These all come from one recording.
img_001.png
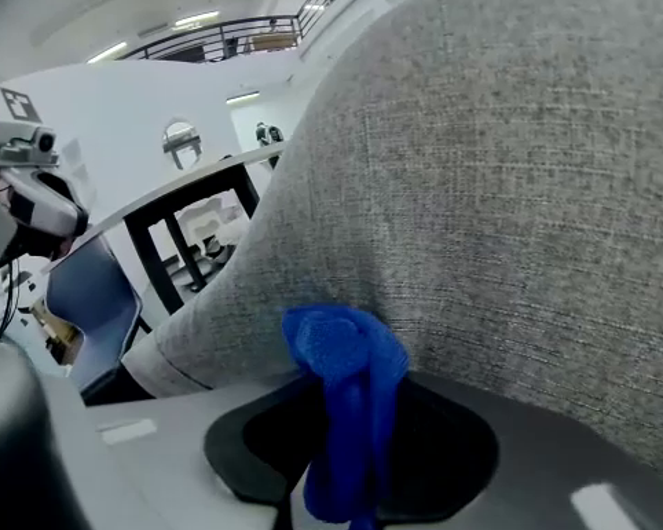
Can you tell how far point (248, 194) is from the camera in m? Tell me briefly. Somewhere near 0.6 m.
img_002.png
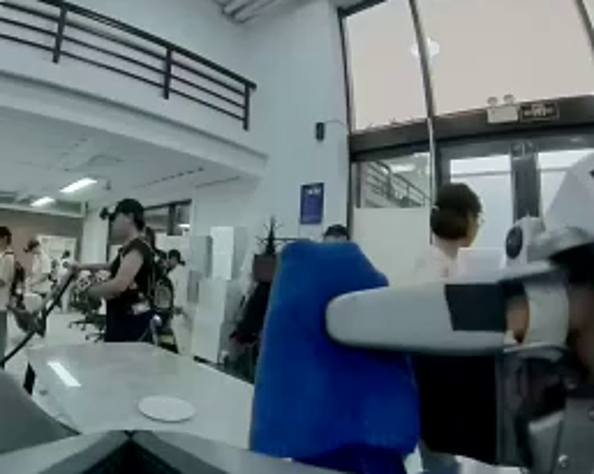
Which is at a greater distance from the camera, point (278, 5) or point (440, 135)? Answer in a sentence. Point (278, 5) is further.
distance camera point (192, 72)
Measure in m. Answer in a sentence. The camera is 3.8 m from point (192, 72).
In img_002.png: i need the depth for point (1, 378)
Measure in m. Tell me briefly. Estimated at 0.7 m.
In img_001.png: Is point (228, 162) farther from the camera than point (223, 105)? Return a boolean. false
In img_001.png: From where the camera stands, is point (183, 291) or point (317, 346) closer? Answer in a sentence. Point (317, 346) is closer.
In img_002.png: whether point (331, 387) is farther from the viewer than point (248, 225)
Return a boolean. false
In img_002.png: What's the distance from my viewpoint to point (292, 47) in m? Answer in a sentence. Point (292, 47) sits about 4.5 m away.
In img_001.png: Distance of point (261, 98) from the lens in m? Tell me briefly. Roughly 4.0 m from the viewpoint.
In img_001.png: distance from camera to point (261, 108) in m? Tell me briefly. 4.1 m from the camera.
